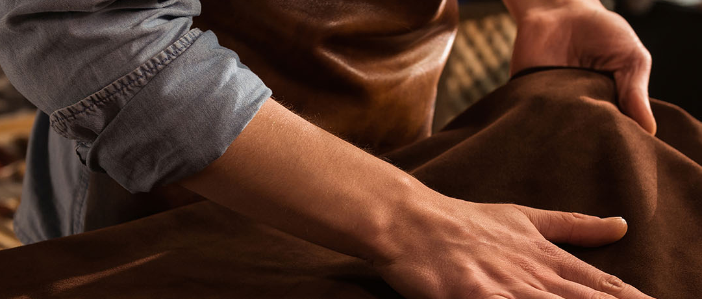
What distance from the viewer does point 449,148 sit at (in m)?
1.07

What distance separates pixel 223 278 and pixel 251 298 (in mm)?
51

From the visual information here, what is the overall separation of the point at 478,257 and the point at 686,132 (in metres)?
0.47

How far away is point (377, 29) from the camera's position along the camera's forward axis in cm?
106

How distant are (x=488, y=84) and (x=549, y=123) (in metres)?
2.63

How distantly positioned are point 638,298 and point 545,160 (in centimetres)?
20

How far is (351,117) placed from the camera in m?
1.10

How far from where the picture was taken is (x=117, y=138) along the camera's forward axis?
2.56 feet

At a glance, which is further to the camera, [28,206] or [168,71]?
[28,206]

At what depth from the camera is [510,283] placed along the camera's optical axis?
0.80 meters

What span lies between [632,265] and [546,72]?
0.34 meters

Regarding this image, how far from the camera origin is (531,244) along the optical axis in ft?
2.76

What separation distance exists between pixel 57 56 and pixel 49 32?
0.9 inches

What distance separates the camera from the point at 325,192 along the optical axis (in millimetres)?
807

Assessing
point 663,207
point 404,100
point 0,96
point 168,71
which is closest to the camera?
point 168,71

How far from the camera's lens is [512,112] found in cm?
102

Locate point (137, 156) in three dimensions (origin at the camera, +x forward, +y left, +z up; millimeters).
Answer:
(788, 186, -6)

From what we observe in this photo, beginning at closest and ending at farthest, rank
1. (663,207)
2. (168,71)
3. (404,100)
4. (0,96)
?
(168,71) → (663,207) → (404,100) → (0,96)

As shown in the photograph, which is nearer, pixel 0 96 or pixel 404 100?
pixel 404 100

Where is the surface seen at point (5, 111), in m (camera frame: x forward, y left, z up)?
(2.97, 1.15, 0.13)

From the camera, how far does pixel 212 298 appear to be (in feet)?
2.63

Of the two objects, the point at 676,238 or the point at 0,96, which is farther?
the point at 0,96

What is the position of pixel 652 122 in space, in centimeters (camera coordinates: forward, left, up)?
(111, -36, 3)
